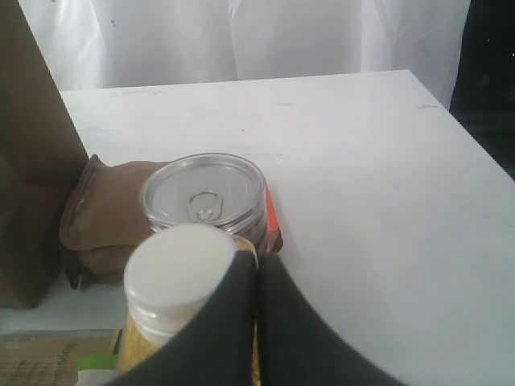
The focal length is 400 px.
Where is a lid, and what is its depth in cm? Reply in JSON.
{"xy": [215, 189], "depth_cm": 22.6}
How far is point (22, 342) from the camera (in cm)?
26.6
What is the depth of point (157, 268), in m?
0.124
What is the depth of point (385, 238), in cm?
34.7
